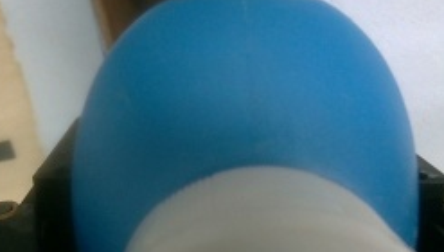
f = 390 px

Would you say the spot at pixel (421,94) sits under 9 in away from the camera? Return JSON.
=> {"value": false}
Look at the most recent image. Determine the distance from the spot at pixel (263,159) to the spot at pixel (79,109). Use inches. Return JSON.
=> {"value_in": 13.4}
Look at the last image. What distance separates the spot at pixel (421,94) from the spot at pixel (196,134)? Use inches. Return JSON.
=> {"value_in": 14.9}
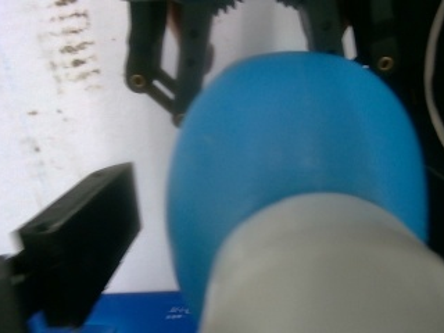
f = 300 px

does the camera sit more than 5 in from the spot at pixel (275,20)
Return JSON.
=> {"value": true}
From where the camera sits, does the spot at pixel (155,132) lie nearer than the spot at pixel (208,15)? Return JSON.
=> {"value": false}
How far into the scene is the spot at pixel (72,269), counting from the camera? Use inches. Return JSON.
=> {"value_in": 2.9}
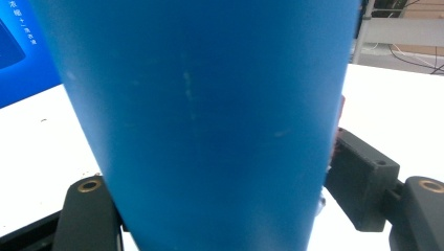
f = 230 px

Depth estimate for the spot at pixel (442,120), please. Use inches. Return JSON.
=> {"value_in": 7.9}
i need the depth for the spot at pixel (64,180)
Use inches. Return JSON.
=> {"value_in": 7.2}
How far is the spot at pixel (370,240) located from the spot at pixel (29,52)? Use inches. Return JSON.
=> {"value_in": 16.0}
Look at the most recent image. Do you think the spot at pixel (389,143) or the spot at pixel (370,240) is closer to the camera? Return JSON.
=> {"value": "spot at pixel (370,240)"}
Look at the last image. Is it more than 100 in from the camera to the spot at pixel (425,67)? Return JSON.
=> {"value": false}
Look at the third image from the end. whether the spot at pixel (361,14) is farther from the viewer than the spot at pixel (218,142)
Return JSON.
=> {"value": true}
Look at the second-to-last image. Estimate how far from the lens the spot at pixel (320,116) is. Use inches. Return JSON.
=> {"value_in": 3.1}
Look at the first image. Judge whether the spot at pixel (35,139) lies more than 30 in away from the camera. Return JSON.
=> {"value": false}
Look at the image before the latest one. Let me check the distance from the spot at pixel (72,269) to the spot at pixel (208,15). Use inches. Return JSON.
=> {"value_in": 3.5}
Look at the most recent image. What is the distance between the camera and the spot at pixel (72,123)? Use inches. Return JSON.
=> {"value_in": 9.8}
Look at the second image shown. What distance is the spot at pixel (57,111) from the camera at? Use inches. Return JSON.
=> {"value_in": 10.5}
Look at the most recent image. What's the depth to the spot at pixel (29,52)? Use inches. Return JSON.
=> {"value_in": 11.6}
